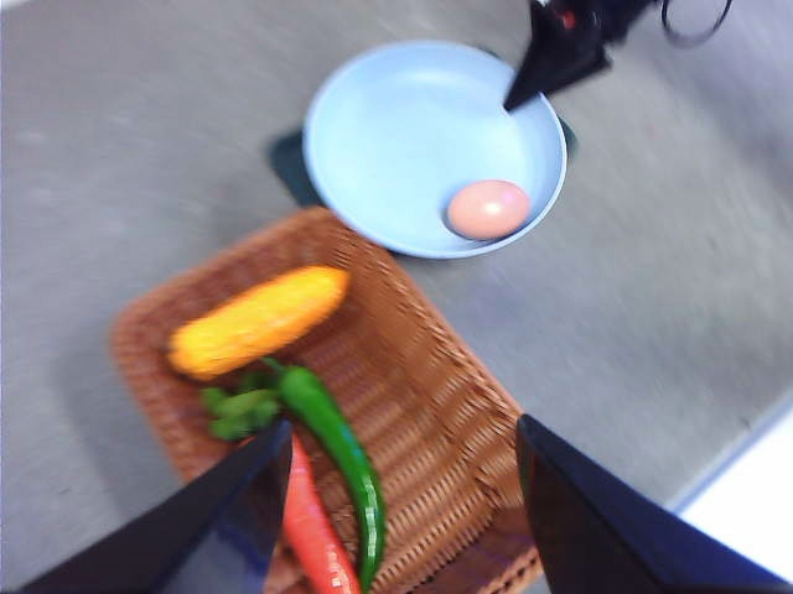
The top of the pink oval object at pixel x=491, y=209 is 6.0 centimeters above the table.
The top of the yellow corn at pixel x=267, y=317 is 6.5 centimeters above the table.
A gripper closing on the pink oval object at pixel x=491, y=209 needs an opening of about 6.8 centimeters.
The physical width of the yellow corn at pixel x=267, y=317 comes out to 4.8 centimeters.
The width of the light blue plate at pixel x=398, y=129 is 22.5 centimeters.
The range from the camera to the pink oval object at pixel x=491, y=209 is 46.2 centimeters.
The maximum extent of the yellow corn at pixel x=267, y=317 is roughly 14.2 centimeters.
